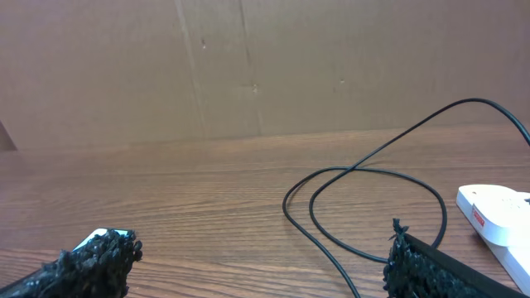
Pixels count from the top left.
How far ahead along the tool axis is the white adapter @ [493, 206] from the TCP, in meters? 0.145 metres
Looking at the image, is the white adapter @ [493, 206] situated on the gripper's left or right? right
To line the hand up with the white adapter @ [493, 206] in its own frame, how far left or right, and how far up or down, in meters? right 0.228 metres, then down 0.091 metres
